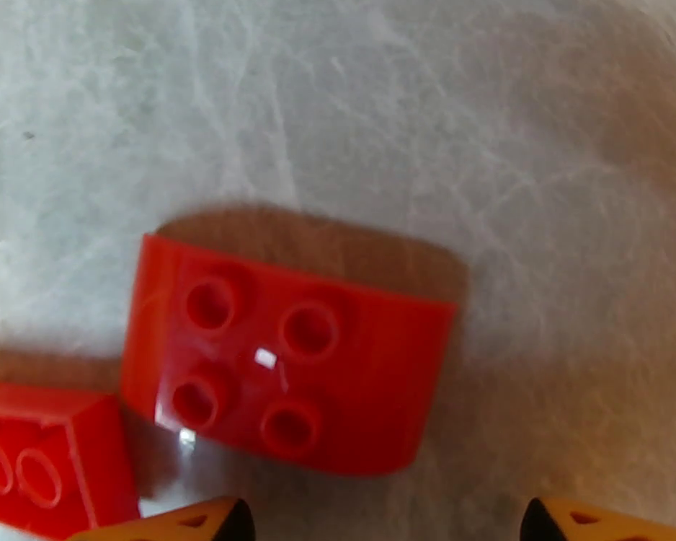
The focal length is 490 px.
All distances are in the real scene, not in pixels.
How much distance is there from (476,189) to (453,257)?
0.014 metres

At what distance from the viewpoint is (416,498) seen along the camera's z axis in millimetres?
94

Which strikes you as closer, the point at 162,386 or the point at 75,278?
the point at 162,386

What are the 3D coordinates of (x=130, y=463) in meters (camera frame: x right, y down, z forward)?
(-0.049, 0.045, 0.098)

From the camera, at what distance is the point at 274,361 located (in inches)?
2.94

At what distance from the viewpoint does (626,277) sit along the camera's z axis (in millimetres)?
89

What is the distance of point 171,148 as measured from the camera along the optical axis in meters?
0.096

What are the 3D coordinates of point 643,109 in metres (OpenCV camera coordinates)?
(0.067, -0.036, 0.087)

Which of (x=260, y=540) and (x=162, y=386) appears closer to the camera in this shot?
(x=162, y=386)

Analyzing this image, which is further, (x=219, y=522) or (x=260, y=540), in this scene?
(x=260, y=540)

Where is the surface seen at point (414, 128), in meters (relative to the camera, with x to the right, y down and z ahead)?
(0.015, -0.028, 0.091)

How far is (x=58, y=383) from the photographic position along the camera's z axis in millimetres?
100

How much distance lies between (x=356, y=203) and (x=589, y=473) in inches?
3.08

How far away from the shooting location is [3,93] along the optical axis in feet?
0.328

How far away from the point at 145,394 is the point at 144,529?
25mm

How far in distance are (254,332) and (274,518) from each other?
50 millimetres

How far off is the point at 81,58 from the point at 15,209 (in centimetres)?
4.1

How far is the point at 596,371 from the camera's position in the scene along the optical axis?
90 millimetres

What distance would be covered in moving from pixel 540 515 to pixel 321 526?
4.7 cm

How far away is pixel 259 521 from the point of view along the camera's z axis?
0.317 ft

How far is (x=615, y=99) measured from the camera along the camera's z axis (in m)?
0.087
